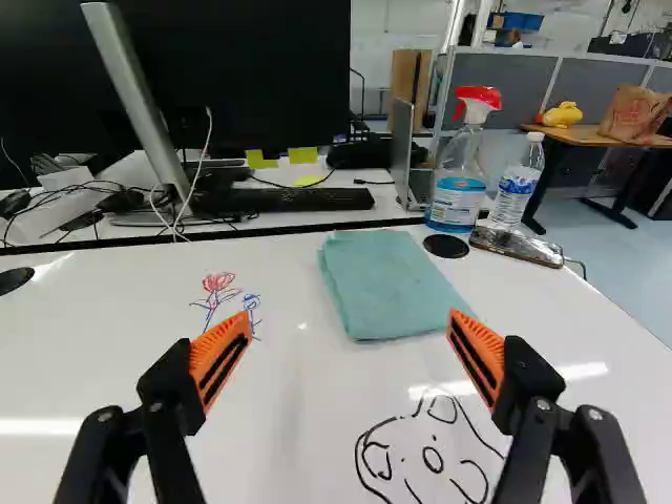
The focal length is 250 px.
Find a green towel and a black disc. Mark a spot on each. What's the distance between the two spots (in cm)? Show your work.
Green towel: pixel (389, 291), depth ≈ 38.9 cm
Black disc: pixel (444, 246), depth ≈ 51.5 cm
Offset across the image ≈ 15.7 cm
Depth offset = 51.5 - 38.9 = 12.6 cm
Straight-line distance = √(offset across the image² + depth offset²) = √(15.7² + 12.6²) = 20.1 cm
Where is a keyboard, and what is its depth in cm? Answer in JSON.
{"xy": [341, 198], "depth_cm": 63.7}
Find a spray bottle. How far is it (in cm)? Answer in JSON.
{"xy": [458, 188], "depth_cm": 49.8}
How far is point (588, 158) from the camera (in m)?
2.187
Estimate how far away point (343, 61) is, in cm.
52.3
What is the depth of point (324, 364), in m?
0.306
